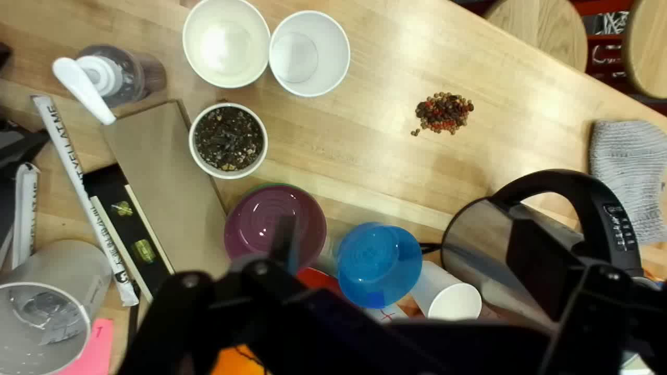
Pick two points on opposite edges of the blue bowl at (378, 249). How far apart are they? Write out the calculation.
True size ≈ 11.5 cm
Edges: (338, 265), (421, 265)
Size in the image = 421 - 338 = 83 px
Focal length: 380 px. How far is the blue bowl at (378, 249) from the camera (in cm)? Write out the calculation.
Depth = focal length * true size / size in the image = 380 * 11.5 / 83 = 52.7 cm
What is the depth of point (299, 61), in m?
0.45
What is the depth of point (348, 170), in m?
0.51
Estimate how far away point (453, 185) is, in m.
0.56
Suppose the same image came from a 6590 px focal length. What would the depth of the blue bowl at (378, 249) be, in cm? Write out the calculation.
Depth = focal length * true size / size in the image = 6590 * 11.5 / 83 = 913.1 cm
